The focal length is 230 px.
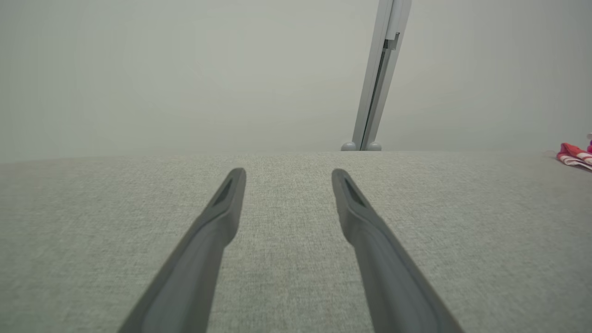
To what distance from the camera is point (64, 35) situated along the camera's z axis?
41.7cm

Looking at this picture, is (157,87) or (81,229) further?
(157,87)

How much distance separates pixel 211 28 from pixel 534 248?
549mm

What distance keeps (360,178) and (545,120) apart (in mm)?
790

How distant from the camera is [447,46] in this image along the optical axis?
503 mm

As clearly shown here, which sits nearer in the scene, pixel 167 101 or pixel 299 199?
pixel 299 199

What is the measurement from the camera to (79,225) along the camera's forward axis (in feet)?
0.527

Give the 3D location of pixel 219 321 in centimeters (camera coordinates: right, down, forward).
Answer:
(-3.7, 7.9, 11.0)

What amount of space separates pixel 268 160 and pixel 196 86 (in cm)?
33.6

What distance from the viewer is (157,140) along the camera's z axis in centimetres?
54.8

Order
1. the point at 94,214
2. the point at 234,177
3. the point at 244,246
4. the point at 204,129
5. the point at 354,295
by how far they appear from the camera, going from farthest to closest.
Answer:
the point at 204,129 > the point at 94,214 > the point at 244,246 > the point at 354,295 > the point at 234,177

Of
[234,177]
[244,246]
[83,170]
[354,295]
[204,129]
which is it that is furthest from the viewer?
[204,129]

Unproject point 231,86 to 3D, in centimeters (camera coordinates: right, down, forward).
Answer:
(-14.2, -16.5, 50.1)

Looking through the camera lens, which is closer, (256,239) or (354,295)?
(354,295)

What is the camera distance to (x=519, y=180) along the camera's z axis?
0.795 ft

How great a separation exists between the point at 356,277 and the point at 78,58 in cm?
63.4

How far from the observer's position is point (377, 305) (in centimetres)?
6.0

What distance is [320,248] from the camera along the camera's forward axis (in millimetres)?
149

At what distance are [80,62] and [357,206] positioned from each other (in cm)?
62.9

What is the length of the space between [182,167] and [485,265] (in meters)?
0.272

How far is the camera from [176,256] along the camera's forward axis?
63 mm

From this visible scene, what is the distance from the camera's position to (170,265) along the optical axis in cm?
6.1

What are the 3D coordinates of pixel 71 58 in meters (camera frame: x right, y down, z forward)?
(-0.457, -0.210, 0.440)
